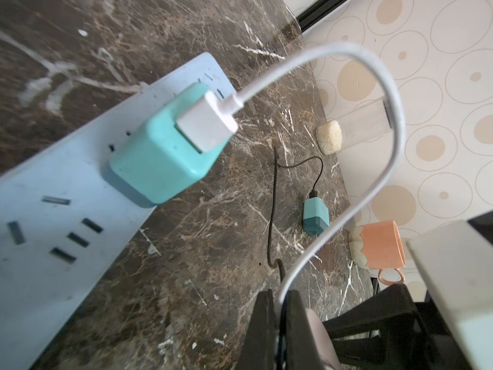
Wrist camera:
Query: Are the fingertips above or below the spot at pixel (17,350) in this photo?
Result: Above.
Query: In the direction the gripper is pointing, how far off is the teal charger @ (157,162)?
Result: Approximately 0.7 centimetres.
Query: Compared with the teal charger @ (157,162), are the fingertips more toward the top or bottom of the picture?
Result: Bottom.
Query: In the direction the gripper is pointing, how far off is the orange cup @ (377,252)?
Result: Approximately 25.0 centimetres.
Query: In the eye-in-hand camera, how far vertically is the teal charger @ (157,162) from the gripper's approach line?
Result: Up by 6.1 centimetres.
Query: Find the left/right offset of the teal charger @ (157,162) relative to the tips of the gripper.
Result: Left by 4.3 centimetres.
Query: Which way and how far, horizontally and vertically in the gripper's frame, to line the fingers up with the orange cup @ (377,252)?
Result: Right by 20.1 centimetres, then down by 21.2 centimetres.
